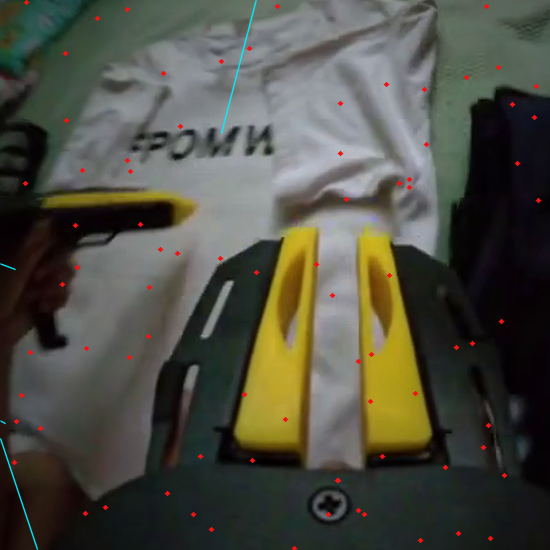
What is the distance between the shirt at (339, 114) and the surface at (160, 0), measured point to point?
767 millimeters
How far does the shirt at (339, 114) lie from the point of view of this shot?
379 millimeters
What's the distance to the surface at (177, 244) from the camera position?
428 millimeters
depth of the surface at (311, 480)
51 millimeters
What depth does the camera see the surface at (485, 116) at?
264 millimeters
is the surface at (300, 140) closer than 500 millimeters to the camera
yes
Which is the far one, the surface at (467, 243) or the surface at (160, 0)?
the surface at (160, 0)
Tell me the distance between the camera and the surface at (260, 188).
394 millimeters
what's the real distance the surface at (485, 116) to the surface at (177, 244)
379 millimeters
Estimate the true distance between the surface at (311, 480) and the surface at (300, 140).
388 millimeters
